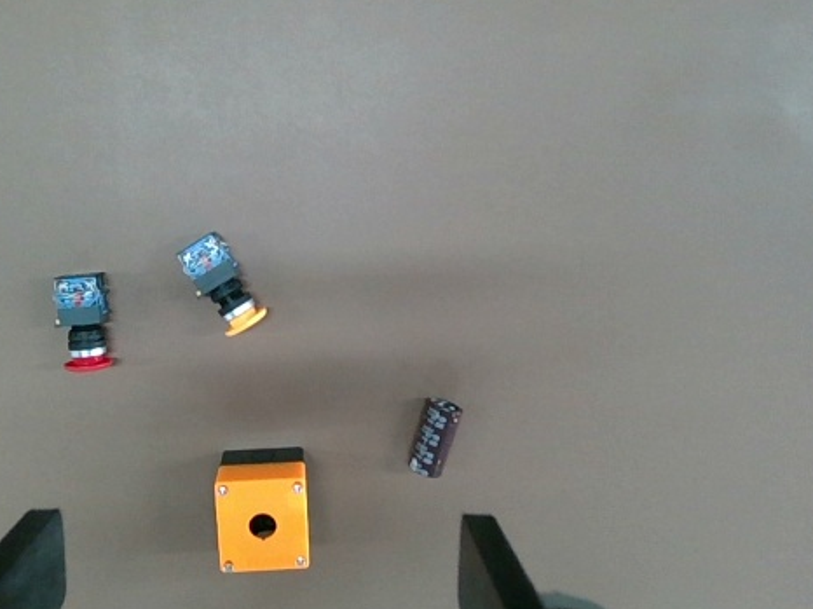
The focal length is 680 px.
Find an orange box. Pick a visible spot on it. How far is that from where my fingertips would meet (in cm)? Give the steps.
Where the fingertips would meet: at (268, 531), depth ≈ 16.4 cm
Orange box: at (260, 491), depth ≈ 52.9 cm
Forward = object depth - fingertip depth = 52.9 - 16.4 = 36.5 cm
Right of the fingertips ≈ -3.0 cm
Down from the fingertips ≈ 10.2 cm
Straight-line distance = √(forward² + right² + down²) = √(36.5² + (-3.0)² + 10.2²) = 38.0 cm
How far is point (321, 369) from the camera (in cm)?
57.5
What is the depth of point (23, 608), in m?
0.129
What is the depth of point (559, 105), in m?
0.543
